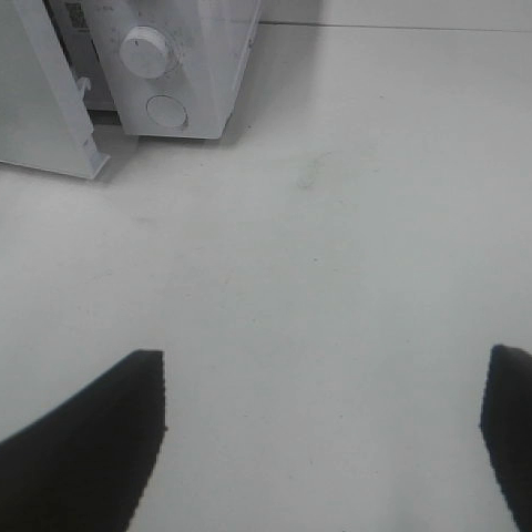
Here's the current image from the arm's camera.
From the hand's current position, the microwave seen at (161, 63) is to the left.
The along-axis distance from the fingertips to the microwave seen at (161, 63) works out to 36.5cm.
